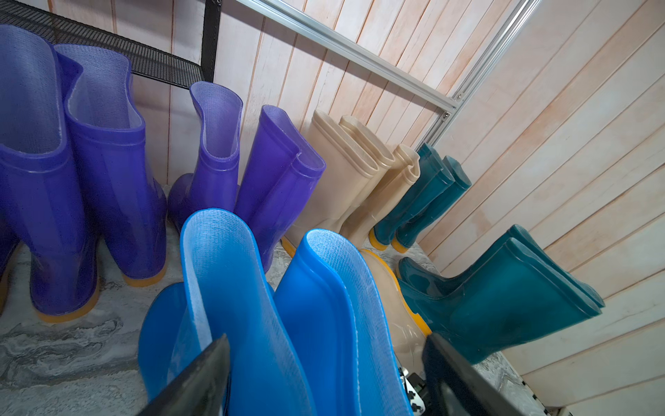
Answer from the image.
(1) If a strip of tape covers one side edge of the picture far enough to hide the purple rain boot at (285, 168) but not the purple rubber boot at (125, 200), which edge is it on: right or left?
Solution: Right
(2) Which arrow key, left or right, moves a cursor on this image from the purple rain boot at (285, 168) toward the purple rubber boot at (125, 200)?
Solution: Left
